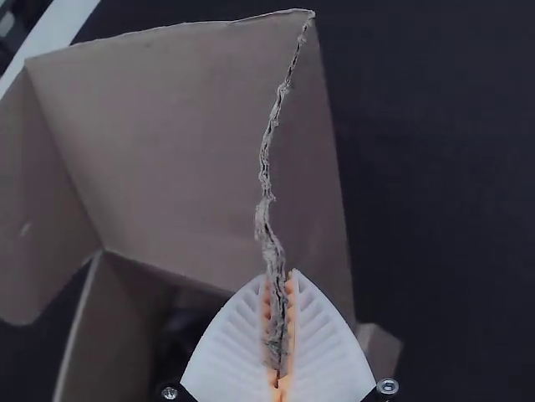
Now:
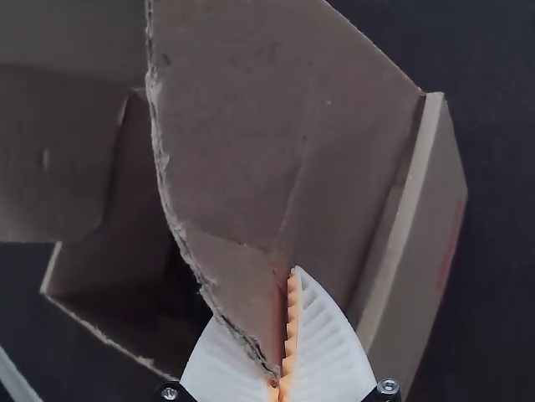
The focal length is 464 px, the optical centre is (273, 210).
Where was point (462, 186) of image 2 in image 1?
[397, 348]
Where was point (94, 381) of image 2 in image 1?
out of view
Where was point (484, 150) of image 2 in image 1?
[421, 304]
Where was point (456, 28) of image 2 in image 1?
[410, 167]
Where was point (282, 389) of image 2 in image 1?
moved
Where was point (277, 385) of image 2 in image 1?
moved
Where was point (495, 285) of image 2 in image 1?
out of view
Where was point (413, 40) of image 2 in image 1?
[366, 180]
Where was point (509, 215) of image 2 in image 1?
[437, 364]
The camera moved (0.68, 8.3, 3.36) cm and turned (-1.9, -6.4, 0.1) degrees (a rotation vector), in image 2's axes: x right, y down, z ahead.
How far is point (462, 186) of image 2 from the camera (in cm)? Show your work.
In image 1: (397, 348)
Lens distortion: too large to triangulate
Depth: about 20.6 cm
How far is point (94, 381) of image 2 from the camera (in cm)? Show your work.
In image 1: out of view, so can't triangulate
Depth: about 30.0 cm
